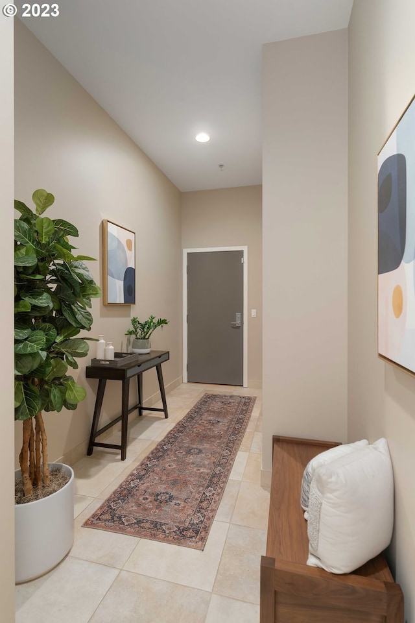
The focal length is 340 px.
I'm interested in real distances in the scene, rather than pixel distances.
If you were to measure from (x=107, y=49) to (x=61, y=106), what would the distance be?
1.63 ft

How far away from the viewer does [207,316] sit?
16.7 feet

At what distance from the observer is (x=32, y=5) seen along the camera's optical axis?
78.3 inches

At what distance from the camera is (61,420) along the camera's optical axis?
2.43 metres

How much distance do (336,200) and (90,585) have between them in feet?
7.79

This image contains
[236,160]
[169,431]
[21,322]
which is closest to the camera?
[21,322]

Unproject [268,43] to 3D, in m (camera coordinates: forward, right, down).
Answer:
(2.22, 0.41, -1.77)

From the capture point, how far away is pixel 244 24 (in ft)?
6.88

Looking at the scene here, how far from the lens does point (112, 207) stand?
311 centimetres

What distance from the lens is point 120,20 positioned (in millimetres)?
2066

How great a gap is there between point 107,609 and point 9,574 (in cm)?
46

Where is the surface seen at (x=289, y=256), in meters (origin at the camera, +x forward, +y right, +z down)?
(2.16, 0.53, -0.35)

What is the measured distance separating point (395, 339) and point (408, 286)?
20 cm

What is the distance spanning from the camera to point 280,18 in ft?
6.68

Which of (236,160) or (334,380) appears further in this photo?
(236,160)

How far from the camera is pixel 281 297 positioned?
2.18m

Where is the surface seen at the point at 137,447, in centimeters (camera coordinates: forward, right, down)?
(285, -60, 115)

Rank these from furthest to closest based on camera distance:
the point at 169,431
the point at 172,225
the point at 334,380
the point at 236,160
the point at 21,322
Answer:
the point at 172,225
the point at 236,160
the point at 169,431
the point at 334,380
the point at 21,322

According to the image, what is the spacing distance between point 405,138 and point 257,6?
1.67m

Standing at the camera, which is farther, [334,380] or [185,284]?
[185,284]

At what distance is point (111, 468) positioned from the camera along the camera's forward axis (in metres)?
2.48

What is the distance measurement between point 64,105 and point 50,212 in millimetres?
836

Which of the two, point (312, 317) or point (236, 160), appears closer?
point (312, 317)
